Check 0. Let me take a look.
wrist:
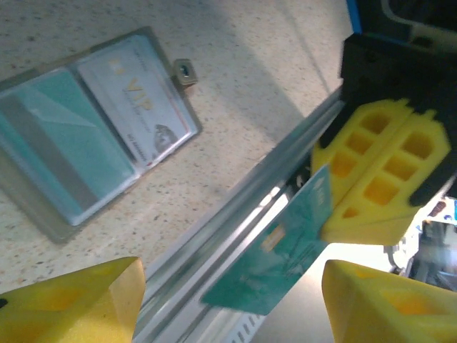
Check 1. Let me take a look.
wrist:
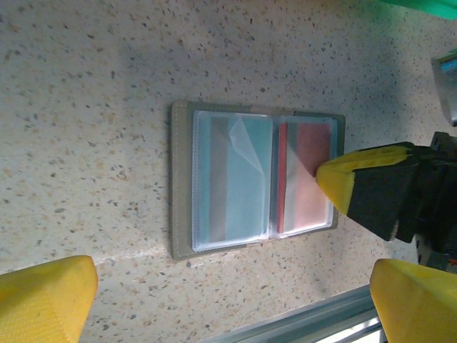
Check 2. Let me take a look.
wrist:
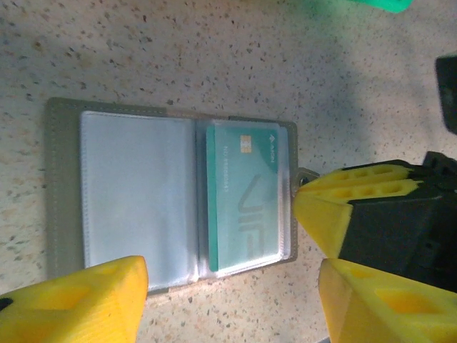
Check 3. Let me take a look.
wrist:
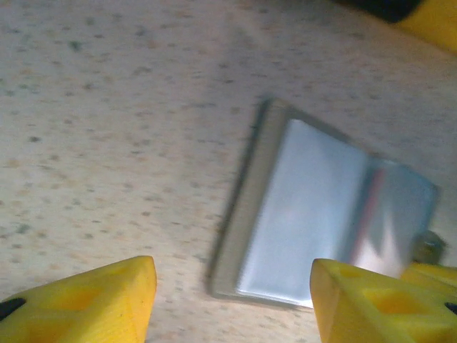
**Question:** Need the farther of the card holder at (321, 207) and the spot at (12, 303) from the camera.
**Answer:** card holder at (321, 207)

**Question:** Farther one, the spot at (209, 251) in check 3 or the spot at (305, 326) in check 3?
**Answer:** spot at (305, 326) in check 3

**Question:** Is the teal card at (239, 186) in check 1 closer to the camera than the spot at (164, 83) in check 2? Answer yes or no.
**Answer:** No

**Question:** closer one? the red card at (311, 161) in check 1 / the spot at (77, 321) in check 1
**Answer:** spot at (77, 321) in check 1

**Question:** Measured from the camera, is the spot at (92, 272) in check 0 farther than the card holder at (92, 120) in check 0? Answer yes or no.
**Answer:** No

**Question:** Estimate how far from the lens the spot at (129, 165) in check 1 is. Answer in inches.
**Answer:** 6.7

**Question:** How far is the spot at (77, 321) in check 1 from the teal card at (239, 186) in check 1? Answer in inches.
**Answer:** 5.1

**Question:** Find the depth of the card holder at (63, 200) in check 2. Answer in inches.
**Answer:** 5.2

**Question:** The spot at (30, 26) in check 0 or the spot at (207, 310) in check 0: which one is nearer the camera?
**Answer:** spot at (30, 26) in check 0

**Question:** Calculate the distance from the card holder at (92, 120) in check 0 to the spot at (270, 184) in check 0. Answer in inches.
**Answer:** 8.9

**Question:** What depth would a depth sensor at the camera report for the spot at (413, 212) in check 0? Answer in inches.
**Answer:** 4.1

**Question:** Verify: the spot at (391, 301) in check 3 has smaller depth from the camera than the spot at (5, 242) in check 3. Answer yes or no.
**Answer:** Yes

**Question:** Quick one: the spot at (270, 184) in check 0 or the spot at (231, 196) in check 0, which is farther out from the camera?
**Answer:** spot at (270, 184) in check 0

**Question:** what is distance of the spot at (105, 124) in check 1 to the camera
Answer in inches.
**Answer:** 6.3

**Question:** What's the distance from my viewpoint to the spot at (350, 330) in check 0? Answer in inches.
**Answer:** 2.9

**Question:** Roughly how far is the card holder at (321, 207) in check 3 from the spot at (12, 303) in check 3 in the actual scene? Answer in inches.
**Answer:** 5.5

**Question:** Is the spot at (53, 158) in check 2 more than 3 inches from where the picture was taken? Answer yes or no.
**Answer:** Yes

